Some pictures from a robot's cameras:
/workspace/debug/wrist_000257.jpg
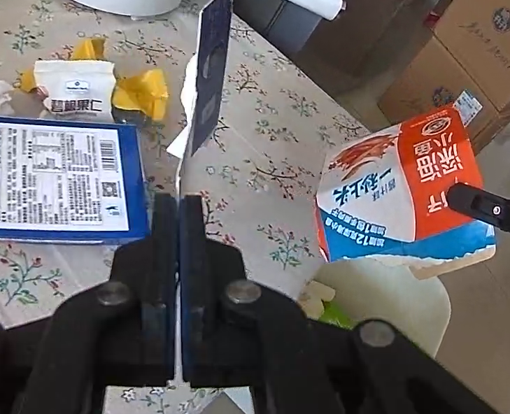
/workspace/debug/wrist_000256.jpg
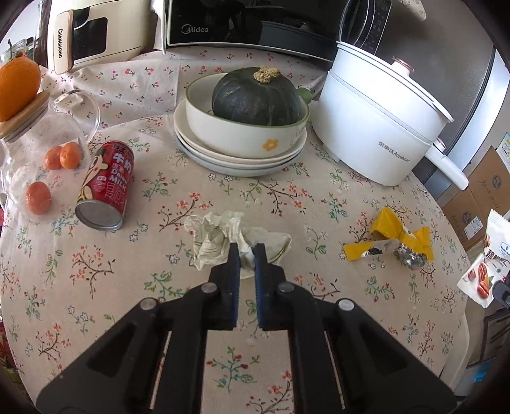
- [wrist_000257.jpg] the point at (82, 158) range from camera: 28.2 centimetres
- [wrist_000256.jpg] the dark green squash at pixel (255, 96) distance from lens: 16.8 centimetres
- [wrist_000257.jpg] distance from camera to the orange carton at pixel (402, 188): 29.7 centimetres
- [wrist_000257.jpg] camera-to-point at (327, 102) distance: 55.7 centimetres
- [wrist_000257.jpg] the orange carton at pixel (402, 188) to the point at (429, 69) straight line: 103.5 centimetres
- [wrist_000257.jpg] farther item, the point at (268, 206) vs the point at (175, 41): the point at (175, 41)
